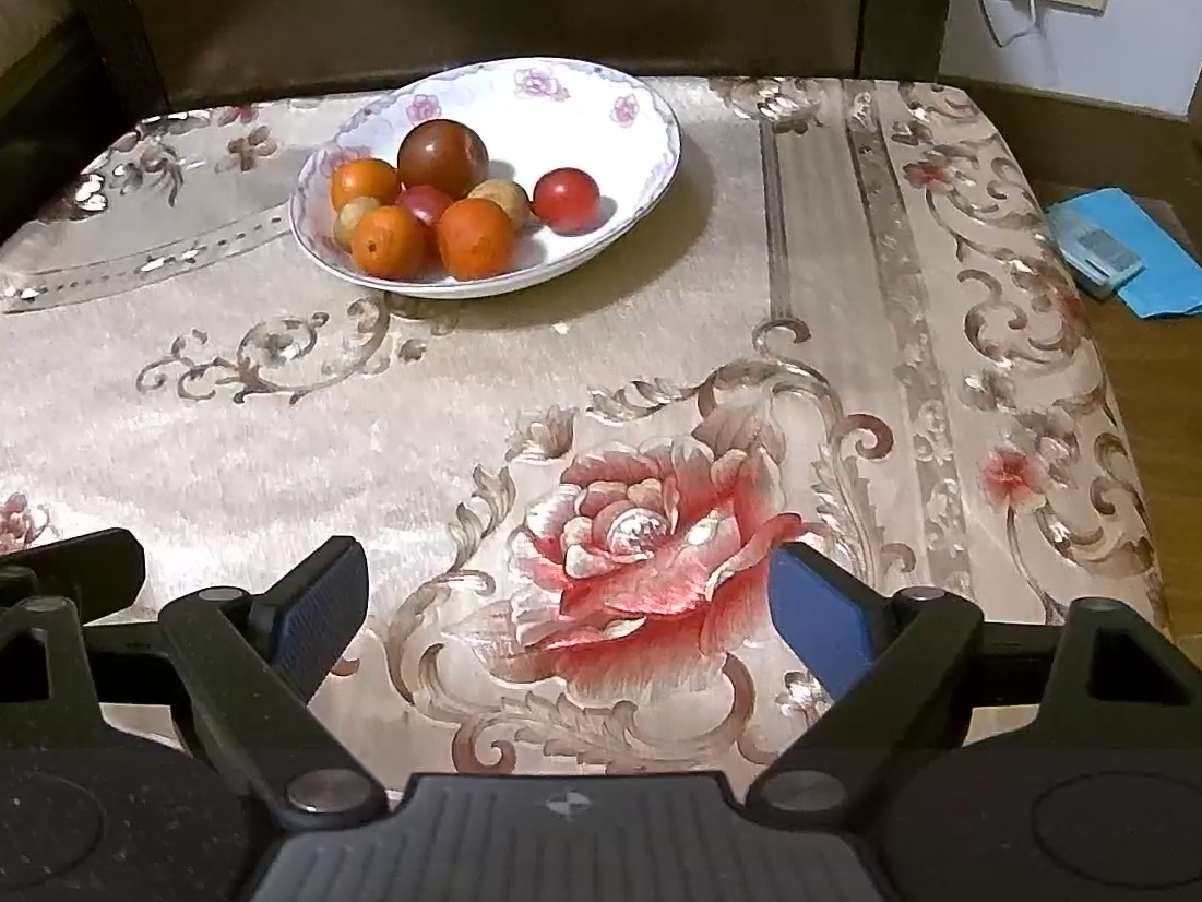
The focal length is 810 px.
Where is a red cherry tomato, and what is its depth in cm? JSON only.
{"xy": [566, 200], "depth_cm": 33.9}
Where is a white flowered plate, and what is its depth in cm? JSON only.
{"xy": [542, 111], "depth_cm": 41.1}
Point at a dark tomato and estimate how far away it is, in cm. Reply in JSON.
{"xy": [444, 156], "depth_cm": 35.3}
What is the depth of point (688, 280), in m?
0.33
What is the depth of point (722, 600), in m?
0.24
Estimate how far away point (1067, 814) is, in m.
0.05
